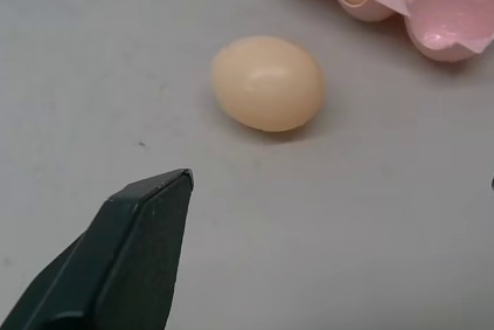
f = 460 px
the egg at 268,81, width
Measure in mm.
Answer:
Roughly 45 mm.
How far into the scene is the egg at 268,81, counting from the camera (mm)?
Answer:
It's 177 mm away.
